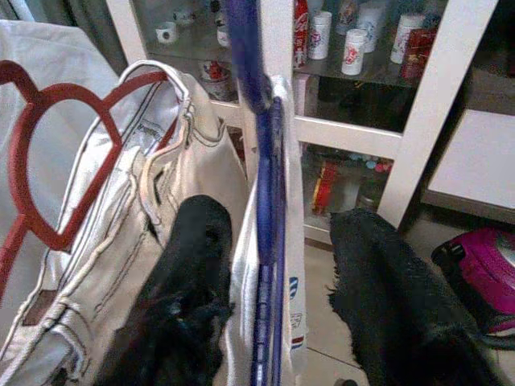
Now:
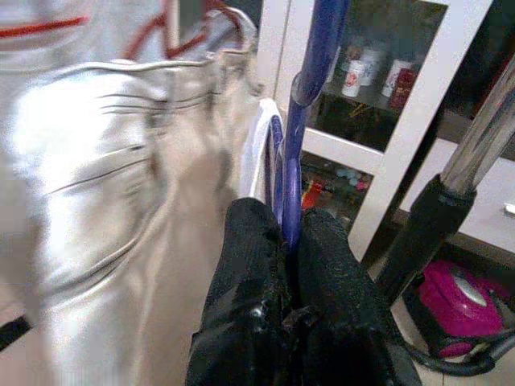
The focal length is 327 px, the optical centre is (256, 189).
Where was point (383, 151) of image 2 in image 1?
[401, 133]
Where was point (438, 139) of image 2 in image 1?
[467, 110]
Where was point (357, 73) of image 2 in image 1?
[357, 47]
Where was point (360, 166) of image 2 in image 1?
[376, 151]
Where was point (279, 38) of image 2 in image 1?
hidden
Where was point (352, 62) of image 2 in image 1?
[348, 32]
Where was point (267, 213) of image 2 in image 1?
on the gripper
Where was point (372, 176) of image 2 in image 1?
[391, 160]
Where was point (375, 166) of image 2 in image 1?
[393, 150]
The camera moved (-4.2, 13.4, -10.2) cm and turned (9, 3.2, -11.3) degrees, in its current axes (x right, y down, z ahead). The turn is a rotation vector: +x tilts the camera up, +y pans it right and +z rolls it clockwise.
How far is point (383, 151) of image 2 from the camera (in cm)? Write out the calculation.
In image 1: (401, 133)
Lens distortion: small
With the camera's turn undone = (401, 133) rotated by (-9, -3.2, 11.3) degrees = (382, 212)
Parallax in y = 212 - 151 = 61 px
Pixels from centre = 212 - 189 = 23 px
Depth = (focal length × move down - pixels from centre × move ahead) / parallax = (327 × 13.4 - 23 × (-10.2)) / 61 = (4381.8 - (-234.6)) / 61 = 4616.4 / 61 = 75.7 cm
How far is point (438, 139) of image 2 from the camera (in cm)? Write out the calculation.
In image 1: (467, 110)
Lens distortion: small
With the camera's turn undone = (467, 110) rotated by (-9, -3.2, 11.3) degrees = (445, 203)
Parallax in y = 203 - 139 = 64 px
Pixels from centre = 203 - 189 = 14 px
Depth = (focal length × move down - pixels from centre × move ahead) / parallax = (327 × 13.4 - 14 × (-10.2)) / 64 = (4381.8 - (-142.8)) / 64 = 4524.6 / 64 = 70.7 cm
